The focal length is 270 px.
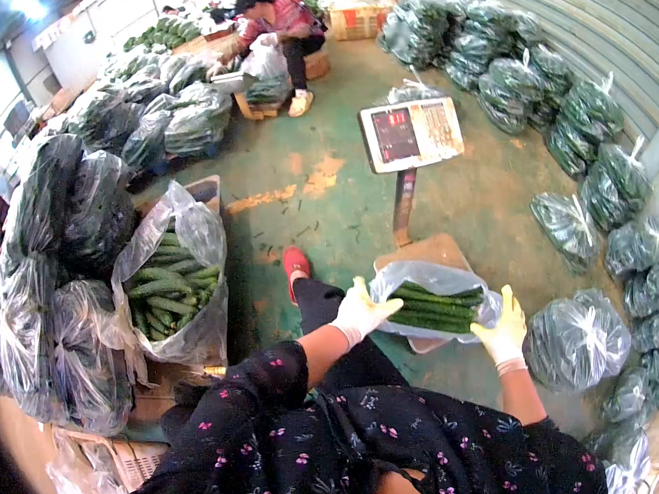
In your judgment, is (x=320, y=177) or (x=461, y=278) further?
(x=320, y=177)

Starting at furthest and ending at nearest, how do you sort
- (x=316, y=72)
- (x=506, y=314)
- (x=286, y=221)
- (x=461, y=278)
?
(x=316, y=72) > (x=286, y=221) > (x=461, y=278) > (x=506, y=314)

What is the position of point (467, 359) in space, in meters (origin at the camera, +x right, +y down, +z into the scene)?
(0.456, 0.390, 0.777)

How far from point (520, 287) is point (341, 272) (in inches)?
27.04

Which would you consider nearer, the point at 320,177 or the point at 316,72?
the point at 320,177

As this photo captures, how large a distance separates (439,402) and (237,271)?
94.4cm

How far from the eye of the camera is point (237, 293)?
1.01 metres

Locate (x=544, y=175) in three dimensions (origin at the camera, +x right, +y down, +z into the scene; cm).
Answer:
(111.2, -36.6, 104.9)

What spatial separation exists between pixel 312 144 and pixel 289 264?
0.69 m

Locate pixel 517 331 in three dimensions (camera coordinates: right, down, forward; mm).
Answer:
(362, 173, 420)

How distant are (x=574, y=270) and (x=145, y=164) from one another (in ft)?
7.12

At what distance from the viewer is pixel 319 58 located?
155.4cm

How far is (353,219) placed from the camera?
1069mm

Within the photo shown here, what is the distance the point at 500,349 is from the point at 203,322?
0.72 m

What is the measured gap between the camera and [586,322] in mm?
533

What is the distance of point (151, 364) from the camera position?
60.5 centimetres

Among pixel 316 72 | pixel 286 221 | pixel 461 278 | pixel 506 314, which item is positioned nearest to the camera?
pixel 506 314

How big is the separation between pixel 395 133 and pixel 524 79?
42.90 inches

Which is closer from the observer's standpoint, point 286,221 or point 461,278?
point 461,278

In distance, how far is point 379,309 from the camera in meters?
0.48

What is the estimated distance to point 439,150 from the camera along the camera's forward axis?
572 mm

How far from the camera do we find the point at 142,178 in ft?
4.06

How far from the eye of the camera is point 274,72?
131.7 centimetres
